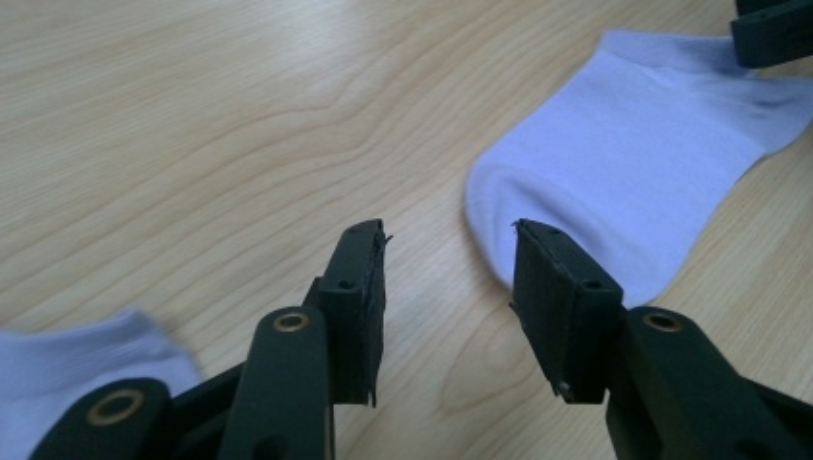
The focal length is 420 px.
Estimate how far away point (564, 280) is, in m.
0.076
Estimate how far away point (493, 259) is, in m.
0.145
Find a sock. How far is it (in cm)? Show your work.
Pixel: (622, 161)
Endpoints: (556, 93), (705, 223)
Size in the image = √((705 − 556)² + (223 − 93)²) = 198 px
True size ≈ 8.1 cm
Depth = focal length × true size ÷ size in the image = 420 × 8.1 ÷ 198 = 17.2 cm
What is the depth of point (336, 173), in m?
0.162
